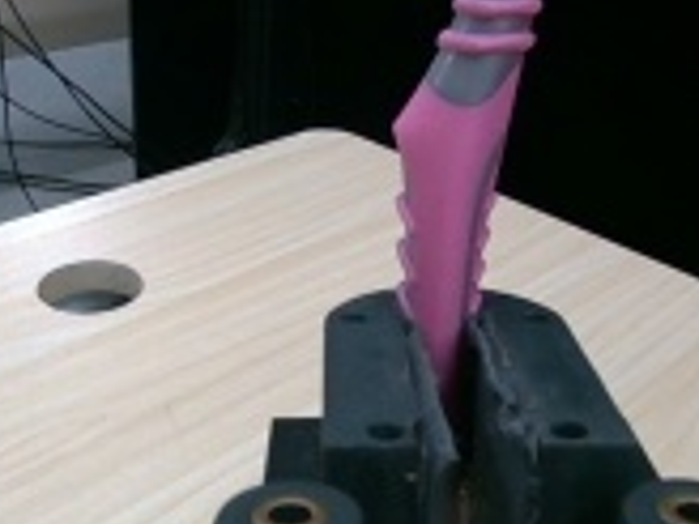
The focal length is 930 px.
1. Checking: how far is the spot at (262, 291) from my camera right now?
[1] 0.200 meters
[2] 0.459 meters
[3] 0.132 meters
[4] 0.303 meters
2
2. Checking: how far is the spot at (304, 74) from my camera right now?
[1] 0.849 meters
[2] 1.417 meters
2
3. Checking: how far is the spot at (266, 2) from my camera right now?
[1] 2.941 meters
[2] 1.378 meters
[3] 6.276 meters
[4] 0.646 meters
2
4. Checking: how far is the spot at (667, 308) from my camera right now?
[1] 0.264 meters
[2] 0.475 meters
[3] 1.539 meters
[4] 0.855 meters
2
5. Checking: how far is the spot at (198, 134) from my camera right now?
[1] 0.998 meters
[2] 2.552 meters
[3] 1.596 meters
3
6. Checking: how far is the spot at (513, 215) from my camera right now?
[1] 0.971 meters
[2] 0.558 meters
2
